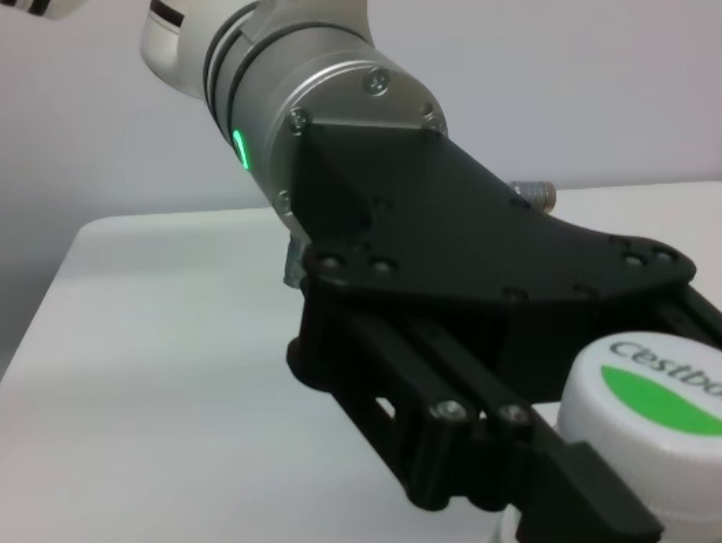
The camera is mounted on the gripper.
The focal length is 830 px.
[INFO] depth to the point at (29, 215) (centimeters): 73
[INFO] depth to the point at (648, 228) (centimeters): 70
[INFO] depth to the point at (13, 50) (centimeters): 66
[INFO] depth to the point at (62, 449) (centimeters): 47
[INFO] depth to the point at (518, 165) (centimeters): 75
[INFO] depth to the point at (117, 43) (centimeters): 67
